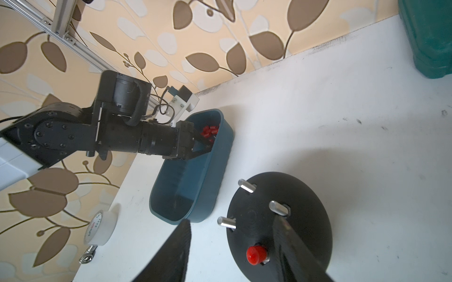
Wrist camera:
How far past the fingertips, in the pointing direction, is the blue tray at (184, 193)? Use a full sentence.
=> Looking down the gripper's axis, the fingertips are behind the blue tray at (184, 193) by 23.9cm.
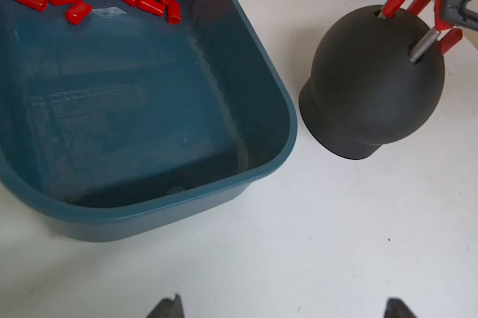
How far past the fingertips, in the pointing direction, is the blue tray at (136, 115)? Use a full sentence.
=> Looking down the gripper's axis, the fingertips are behind the blue tray at (136, 115) by 16.1cm.
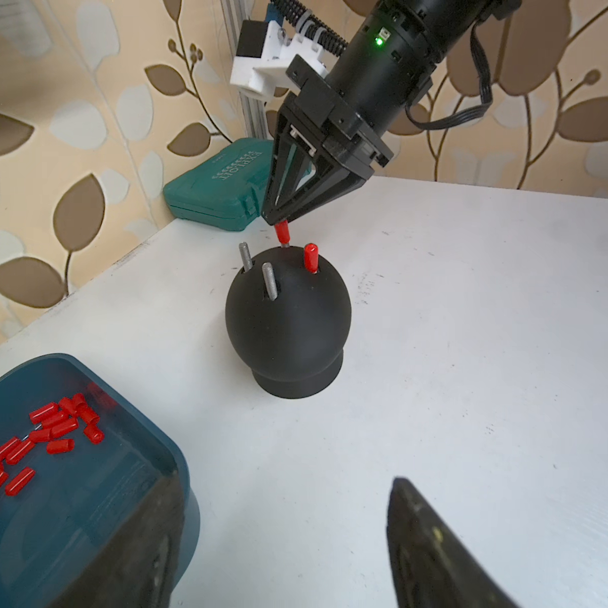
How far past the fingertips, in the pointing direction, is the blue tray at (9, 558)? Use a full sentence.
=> Looking down the gripper's axis, the fingertips are behind the blue tray by 9.0cm.
